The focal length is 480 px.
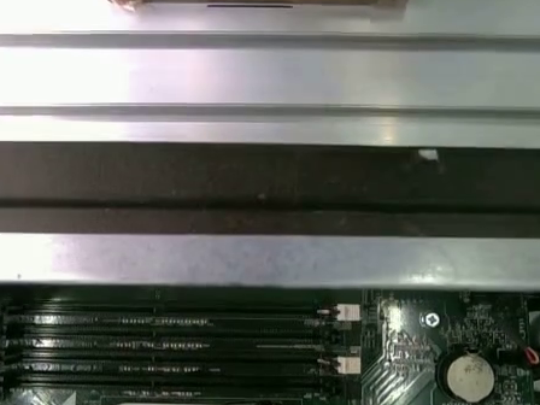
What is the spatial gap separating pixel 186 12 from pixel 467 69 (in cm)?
14.9

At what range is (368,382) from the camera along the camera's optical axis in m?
0.203

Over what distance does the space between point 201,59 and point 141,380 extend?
0.161 metres

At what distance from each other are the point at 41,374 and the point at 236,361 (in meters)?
0.083

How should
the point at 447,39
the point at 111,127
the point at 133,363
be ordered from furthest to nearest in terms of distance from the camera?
the point at 447,39, the point at 111,127, the point at 133,363

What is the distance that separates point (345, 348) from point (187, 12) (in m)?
0.185

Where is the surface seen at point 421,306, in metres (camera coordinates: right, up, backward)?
(0.065, -0.046, -0.212)

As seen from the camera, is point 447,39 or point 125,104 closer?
point 125,104

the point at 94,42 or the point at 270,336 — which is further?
the point at 94,42

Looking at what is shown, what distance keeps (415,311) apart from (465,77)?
0.130m

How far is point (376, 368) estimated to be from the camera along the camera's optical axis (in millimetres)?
205

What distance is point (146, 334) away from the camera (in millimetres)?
196

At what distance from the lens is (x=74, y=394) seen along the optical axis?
0.189 m

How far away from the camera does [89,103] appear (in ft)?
0.795

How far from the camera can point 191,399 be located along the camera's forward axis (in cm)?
19.2

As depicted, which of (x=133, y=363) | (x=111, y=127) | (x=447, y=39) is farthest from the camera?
(x=447, y=39)

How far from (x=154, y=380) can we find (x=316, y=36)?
18.8 cm

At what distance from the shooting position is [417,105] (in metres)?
0.259

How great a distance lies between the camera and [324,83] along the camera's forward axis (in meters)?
0.256

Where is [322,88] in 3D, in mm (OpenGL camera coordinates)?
(26, 58, -255)

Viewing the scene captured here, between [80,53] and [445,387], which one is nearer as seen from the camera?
[445,387]

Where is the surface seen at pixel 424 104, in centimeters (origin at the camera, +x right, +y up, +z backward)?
(7.9, 5.0, -26.0)

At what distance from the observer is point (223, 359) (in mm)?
197
